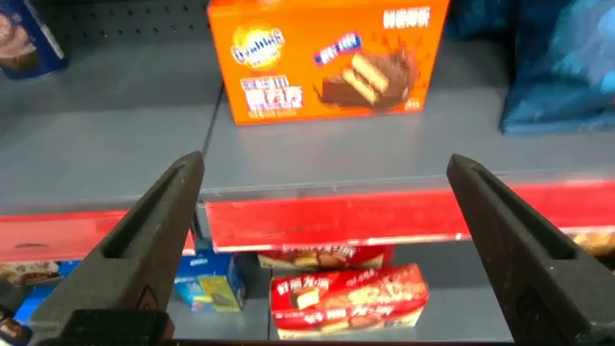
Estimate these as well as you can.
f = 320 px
<question>Depth reading at pixel <267, 25> (cm)?</question>
<answer>25.5 cm</answer>
<question>For this image, is the camera closer to pixel <234, 312> or not, when compared with pixel <432, 53>? Return a boolean.</question>
<answer>false</answer>
<question>What distance separates pixel <90, 120> from pixel <131, 133> (cm)?</question>
<answer>5.8 cm</answer>
<question>What is the depth value of pixel <411, 287> (cm)?</question>
<answer>50.3 cm</answer>
<question>Next, the distance between pixel <277, 316> and pixel <267, 25>. (in cm)</question>
<answer>40.6 cm</answer>
